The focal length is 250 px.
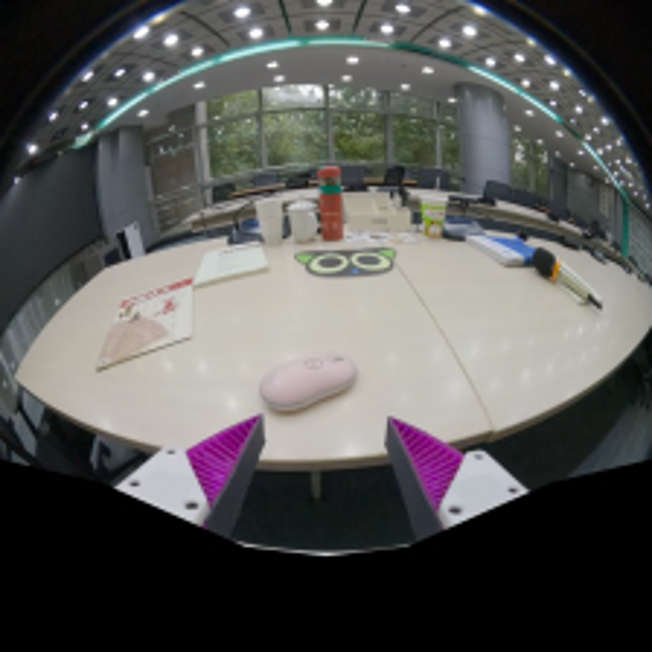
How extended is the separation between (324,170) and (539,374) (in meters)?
0.68

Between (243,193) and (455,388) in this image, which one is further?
(243,193)

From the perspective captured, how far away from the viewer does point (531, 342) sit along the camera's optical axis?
304 millimetres

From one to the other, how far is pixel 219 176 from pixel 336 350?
5522 millimetres

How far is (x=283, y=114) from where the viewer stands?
376.2 cm

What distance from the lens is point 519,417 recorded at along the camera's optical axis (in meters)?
0.20

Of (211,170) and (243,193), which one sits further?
(211,170)

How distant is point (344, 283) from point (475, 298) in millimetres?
254

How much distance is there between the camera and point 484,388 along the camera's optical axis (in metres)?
0.25

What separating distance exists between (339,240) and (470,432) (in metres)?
0.63

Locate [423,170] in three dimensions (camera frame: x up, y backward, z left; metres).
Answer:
(2.116, -2.819, -1.325)

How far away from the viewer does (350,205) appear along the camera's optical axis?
0.83 m

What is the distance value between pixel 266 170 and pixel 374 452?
5509mm

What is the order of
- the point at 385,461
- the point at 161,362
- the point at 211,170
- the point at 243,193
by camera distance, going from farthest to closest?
the point at 211,170, the point at 243,193, the point at 161,362, the point at 385,461

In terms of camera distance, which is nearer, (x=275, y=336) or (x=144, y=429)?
(x=144, y=429)

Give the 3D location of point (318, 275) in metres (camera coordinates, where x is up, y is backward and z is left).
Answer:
(0.103, -0.517, 0.016)

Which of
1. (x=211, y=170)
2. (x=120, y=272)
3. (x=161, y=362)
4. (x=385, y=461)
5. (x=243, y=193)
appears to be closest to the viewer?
(x=385, y=461)

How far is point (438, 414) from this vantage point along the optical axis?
232 mm

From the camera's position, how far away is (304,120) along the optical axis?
3906 mm

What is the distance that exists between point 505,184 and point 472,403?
4.09 metres

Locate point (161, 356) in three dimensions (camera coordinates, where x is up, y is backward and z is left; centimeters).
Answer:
(-4.8, -32.8, 25.2)

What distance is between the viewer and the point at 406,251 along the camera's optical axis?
0.62 metres

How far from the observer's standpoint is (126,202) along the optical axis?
123.95 inches
